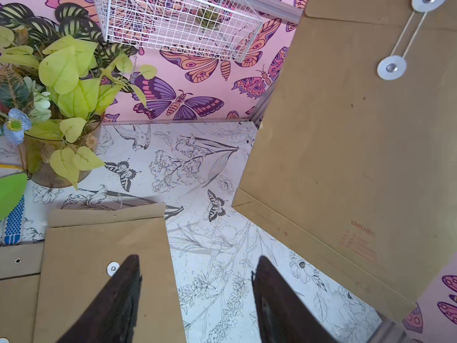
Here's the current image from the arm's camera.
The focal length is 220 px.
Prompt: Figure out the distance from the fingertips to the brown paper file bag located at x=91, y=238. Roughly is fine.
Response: 17 inches

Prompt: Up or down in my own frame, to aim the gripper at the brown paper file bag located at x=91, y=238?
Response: down

